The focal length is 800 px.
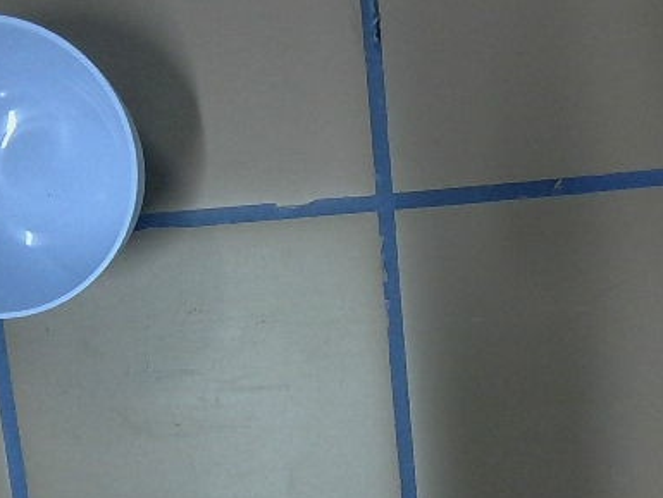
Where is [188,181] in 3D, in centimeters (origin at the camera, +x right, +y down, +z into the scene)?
(-8.3, -3.9, 48.0)

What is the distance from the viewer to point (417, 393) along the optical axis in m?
0.478

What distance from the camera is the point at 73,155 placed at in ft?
1.553

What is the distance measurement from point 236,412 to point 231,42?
21.8 cm

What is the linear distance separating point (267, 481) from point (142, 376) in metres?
0.100

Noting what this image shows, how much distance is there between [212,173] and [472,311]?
0.569ft

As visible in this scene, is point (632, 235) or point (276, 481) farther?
point (276, 481)

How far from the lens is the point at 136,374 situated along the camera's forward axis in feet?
1.612

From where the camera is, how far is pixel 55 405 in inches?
19.56

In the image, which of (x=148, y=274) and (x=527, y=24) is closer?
(x=527, y=24)

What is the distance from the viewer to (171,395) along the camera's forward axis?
49.1 cm

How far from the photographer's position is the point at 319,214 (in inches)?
18.69

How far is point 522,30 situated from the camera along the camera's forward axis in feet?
1.498

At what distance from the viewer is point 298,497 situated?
0.489 meters

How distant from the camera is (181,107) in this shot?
47.7 centimetres

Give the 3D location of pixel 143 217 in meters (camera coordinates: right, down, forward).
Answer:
(-0.110, -0.018, 0.484)

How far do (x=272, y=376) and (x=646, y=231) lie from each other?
23.9 centimetres

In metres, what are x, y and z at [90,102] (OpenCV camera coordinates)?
(-0.132, -0.080, 0.457)

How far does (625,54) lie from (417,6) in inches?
4.80
